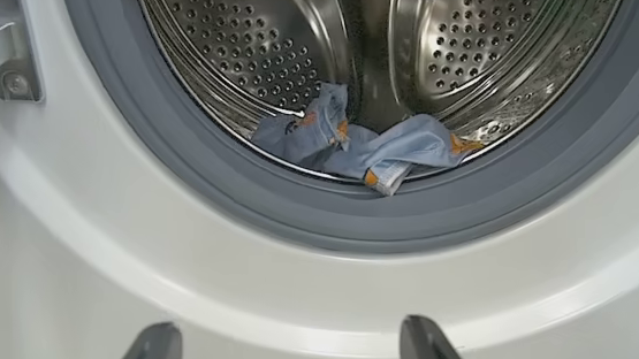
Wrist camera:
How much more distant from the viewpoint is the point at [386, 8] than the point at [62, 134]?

The point at [386, 8] is 10.3 inches farther back.

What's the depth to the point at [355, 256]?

I'd estimate 14.4 inches.

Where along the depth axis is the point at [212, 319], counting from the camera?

Depth: 14.6 inches.

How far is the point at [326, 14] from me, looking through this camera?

That's 22.7 inches.

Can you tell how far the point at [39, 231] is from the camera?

It's 13.0 inches away.

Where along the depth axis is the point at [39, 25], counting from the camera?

Roughly 11.4 inches from the viewpoint.

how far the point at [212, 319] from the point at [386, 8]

Somewhere around 14.2 inches.

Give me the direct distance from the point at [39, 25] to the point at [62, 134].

Straight line: 2.3 inches.

